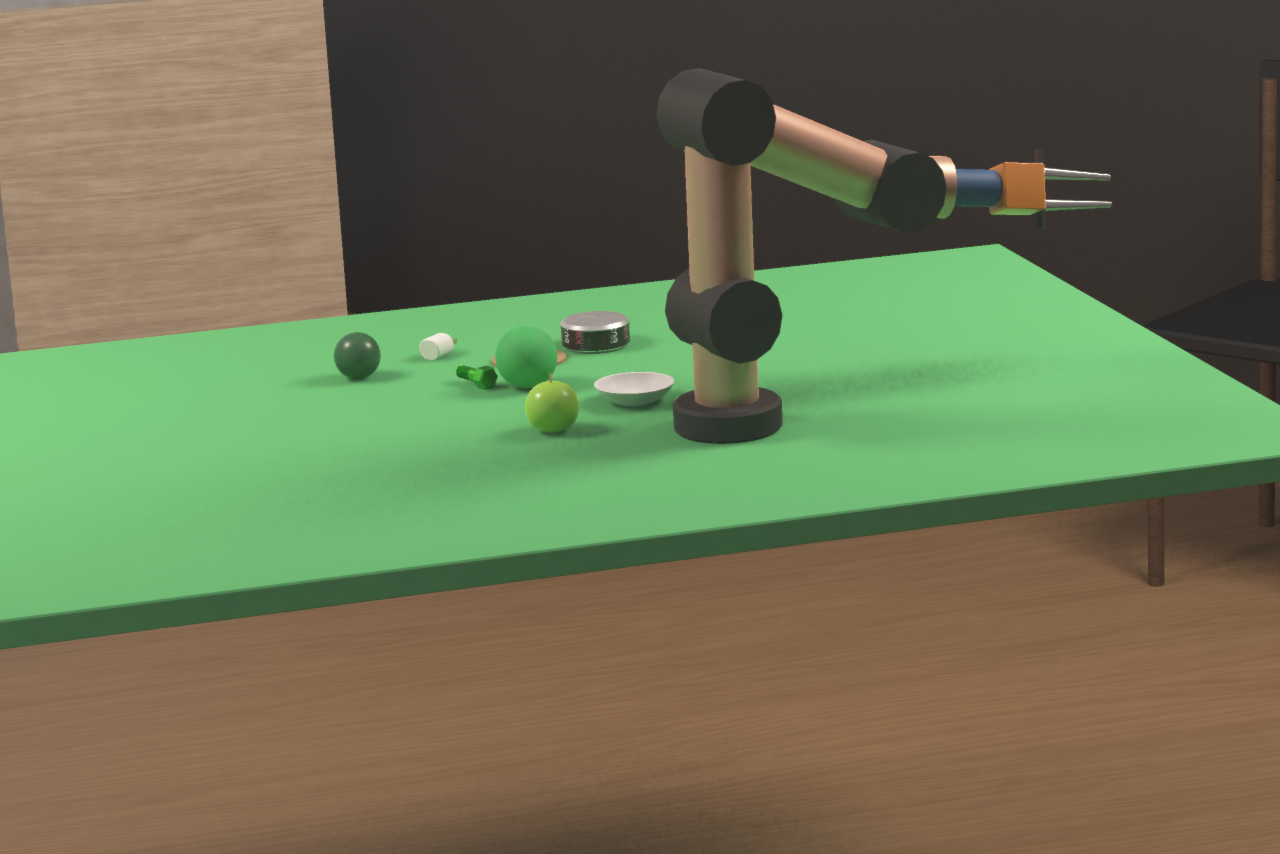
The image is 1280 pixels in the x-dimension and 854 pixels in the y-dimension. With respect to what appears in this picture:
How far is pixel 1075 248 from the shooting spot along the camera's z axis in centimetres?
605.0

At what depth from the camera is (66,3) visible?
23.542 feet

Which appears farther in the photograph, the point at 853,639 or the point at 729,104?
the point at 853,639

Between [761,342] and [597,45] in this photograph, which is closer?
[761,342]

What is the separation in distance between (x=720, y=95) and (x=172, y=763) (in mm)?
1903

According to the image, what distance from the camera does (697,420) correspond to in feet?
11.116

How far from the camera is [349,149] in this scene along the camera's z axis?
7338 millimetres

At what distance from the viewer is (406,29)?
711.3cm

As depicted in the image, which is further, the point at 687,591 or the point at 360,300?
the point at 360,300

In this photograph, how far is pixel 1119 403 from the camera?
3463 millimetres

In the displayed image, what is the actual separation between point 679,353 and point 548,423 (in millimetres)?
369

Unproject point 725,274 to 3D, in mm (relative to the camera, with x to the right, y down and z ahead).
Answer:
(93, -166, 3357)

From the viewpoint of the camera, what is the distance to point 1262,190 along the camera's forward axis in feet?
17.791

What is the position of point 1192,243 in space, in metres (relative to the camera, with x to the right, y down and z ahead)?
(1.052, -0.350, 5.872)

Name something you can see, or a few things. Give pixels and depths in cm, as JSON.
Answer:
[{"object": "ball", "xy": [357, 355], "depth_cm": 369.2}, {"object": "can", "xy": [595, 332], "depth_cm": 377.1}]

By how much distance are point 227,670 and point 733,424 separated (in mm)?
1982

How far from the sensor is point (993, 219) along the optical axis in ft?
20.215

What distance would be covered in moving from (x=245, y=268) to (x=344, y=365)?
9.928ft
